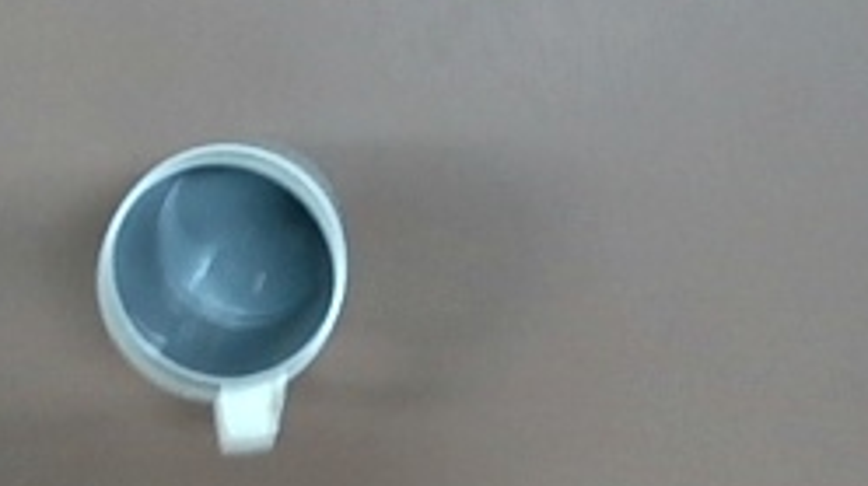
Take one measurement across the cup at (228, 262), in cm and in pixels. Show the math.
Actual size ≈ 9.4 cm
Edges: (165, 386), (285, 153)
Size in pixels = sqrt((285 - 165)^2 + (386 - 153)^2) = 262 px
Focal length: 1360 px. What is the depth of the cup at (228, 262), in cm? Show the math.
Distance from the camera = focal length * actual size / size in pixels = 1360 * 9.4 / 262 = 48.8 cm
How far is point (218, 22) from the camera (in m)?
0.534
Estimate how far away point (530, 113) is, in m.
0.534
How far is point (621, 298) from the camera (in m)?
0.542
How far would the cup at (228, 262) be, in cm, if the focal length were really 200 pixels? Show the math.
Distance from the camera = focal length * actual size / size in pixels = 200 * 9.4 / 262 = 7.2 cm
